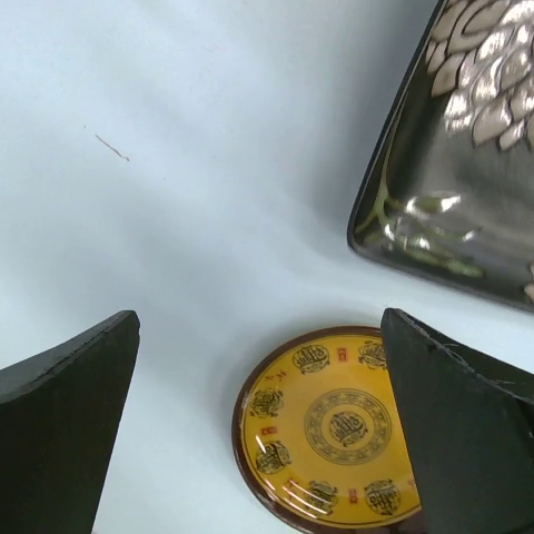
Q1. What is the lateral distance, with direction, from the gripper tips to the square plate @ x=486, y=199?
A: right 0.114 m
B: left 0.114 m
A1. A

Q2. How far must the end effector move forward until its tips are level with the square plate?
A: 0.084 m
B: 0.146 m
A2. A

